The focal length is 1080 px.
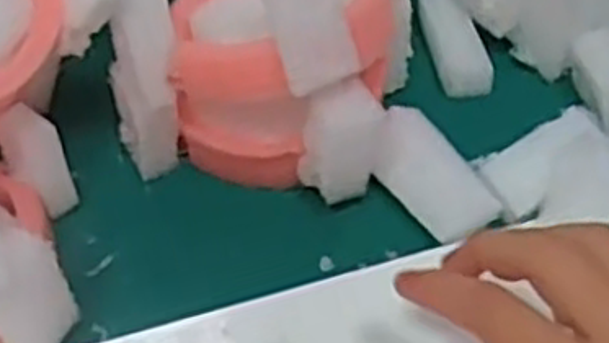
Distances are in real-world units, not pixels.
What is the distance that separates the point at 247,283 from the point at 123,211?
0.069 metres

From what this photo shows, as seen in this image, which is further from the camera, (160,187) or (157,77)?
(160,187)

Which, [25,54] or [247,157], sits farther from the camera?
[247,157]

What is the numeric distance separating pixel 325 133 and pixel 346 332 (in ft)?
0.276

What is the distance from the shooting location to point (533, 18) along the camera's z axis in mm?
524

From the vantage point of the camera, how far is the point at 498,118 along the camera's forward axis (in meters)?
0.548

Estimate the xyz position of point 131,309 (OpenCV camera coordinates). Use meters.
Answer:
(-0.076, 0.060, 0.474)

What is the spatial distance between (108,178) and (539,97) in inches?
8.65

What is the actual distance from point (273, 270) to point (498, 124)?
144 mm

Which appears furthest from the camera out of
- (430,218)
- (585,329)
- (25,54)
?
(430,218)

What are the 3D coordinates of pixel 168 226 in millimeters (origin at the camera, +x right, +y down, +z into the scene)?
(-63, 25, 499)

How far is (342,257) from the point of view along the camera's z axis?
48.7 cm

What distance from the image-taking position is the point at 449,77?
21.15 inches

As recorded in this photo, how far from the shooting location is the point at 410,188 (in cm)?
49.0

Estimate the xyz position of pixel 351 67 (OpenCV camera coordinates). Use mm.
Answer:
(19, -42, 437)

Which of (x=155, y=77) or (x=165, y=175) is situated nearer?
(x=155, y=77)

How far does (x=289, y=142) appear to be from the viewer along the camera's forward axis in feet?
1.603

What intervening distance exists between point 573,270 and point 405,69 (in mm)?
207

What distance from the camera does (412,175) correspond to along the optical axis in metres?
0.492

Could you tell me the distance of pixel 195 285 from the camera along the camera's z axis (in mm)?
482

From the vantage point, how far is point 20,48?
1.421ft

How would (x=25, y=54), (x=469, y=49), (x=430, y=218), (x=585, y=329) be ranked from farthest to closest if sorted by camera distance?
(x=469, y=49) → (x=430, y=218) → (x=25, y=54) → (x=585, y=329)

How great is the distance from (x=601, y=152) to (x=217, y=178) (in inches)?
6.87
